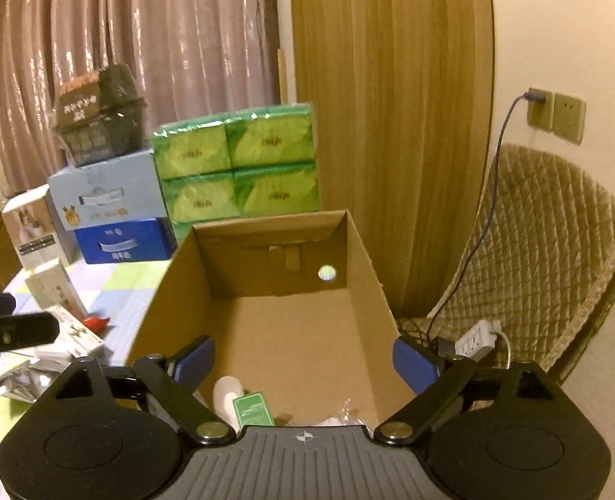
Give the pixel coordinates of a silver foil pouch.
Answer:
(24, 379)

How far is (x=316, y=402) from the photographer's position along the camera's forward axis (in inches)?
12.73

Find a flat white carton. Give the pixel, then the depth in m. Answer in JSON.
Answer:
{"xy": [76, 333], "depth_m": 0.354}

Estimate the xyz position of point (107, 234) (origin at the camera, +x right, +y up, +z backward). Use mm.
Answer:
(-411, 35, -554)

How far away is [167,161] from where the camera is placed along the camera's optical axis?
47.5 cm

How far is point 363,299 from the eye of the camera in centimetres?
35.1

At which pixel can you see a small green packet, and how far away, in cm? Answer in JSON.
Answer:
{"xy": [253, 408], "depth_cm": 23.0}

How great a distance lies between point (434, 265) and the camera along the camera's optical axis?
91.5 centimetres

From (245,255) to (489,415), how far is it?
16.01 inches

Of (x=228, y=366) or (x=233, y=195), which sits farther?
(x=233, y=195)

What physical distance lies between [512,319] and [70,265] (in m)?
1.019

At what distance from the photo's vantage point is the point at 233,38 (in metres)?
1.196

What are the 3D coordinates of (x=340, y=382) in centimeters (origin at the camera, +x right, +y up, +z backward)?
(3.9, -15.4, -34.3)

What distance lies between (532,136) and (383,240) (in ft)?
1.608

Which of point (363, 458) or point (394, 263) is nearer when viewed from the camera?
point (363, 458)

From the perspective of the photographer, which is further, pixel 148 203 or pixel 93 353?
pixel 148 203

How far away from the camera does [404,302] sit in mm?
980

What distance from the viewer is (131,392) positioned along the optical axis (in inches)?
2.87

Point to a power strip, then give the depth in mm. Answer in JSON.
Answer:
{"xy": [479, 337], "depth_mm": 607}

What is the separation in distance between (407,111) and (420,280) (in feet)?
1.690

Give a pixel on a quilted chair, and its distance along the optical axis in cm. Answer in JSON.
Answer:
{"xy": [556, 243], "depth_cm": 45.5}

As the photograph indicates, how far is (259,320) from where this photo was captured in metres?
0.436

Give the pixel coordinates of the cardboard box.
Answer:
(359, 277)
